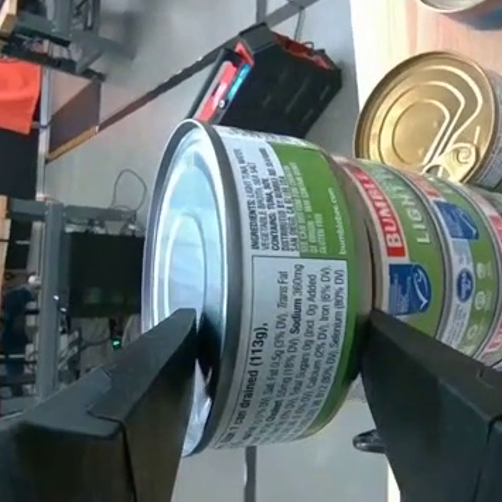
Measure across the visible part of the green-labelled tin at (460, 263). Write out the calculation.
Real span ~ 5.8 cm
Edge pixels: (442, 180), (479, 349)
Apparent span = sqrt((479 - 442)**2 + (349 - 180)**2) = 173 px
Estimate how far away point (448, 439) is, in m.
0.068
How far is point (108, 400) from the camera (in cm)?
6.3
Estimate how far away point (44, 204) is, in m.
2.761
